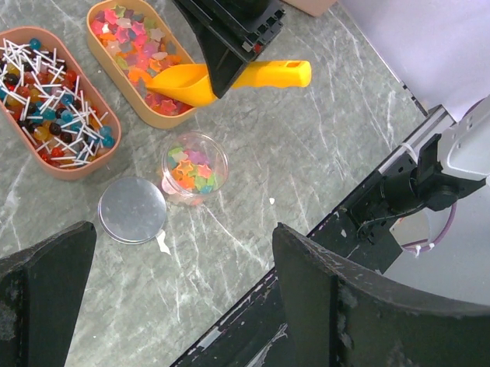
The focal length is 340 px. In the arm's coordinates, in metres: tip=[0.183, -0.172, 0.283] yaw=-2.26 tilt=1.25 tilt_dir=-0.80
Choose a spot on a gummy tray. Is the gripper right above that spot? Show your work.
Gummy tray: at (19, 34)
Going straight down, the gripper lands at: (111, 277)
Error right in the image ≈ -0.142 m
Error up in the image ≈ 0.273 m
Image right, in the arm's axes = (cos(yaw), sin(yaw)) = (cos(-2.26), sin(-2.26)) = (-0.636, -0.772)
Image up, in the arm's axes = (-sin(yaw), cos(yaw)) = (0.772, -0.636)
Move = error right × image right + error up × image up = -0.142 × (-0.636, -0.772) + 0.273 × (0.772, -0.636) = (0.301, -0.064) m
New position = tip + move = (0.183, -0.172) + (0.301, -0.064) = (0.484, -0.236) m
Distance to move = √(0.301² + (-0.064)²) = 0.308 m
Lined up (within 0.02 m)? 0.308 ≥ 0.02, so no
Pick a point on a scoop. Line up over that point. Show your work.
Scoop: at (181, 82)
Going straight down, the gripper lands at: (111, 277)
Error right in the image ≈ 0.055 m
Error up in the image ≈ 0.234 m
Image right, in the arm's axes = (cos(yaw), sin(yaw)) = (cos(-2.26), sin(-2.26)) = (-0.636, -0.772)
Image up, in the arm's axes = (-sin(yaw), cos(yaw)) = (0.772, -0.636)
Move = error right × image right + error up × image up = 0.055 × (-0.636, -0.772) + 0.234 × (0.772, -0.636) = (0.146, -0.191) m
New position = tip + move = (0.183, -0.172) + (0.146, -0.191) = (0.329, -0.363) m
Distance to move = √(0.146² + (-0.191)²) = 0.240 m
Lined up already (within 0.02 m)? 0.240 ≥ 0.02, so no
